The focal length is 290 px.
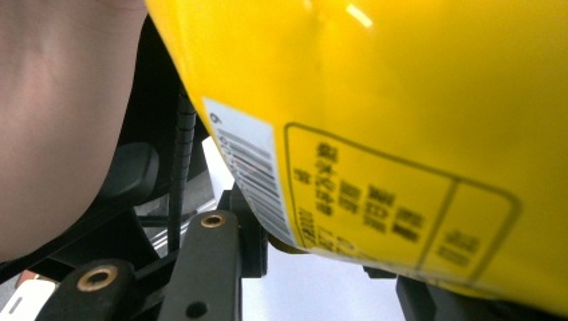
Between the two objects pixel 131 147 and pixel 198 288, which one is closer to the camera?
pixel 198 288

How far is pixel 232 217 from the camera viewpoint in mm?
82

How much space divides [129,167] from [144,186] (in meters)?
0.030

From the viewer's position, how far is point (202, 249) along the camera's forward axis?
7.0 cm

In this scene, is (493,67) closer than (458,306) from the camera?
Yes

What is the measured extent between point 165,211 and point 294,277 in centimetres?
121.3

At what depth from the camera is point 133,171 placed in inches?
10.80

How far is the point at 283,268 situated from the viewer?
230mm

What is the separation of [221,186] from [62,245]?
156 millimetres

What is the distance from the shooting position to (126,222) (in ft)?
0.978

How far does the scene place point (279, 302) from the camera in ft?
0.701

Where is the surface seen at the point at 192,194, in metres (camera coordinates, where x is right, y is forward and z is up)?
(-0.419, 1.335, -0.158)

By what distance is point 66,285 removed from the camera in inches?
2.37

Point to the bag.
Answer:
[402, 134]

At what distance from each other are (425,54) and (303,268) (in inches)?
8.26

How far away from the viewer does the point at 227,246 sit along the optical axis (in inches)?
2.78

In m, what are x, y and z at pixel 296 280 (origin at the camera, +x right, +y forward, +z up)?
(0.010, 0.219, -0.091)

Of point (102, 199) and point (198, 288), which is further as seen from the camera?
point (102, 199)
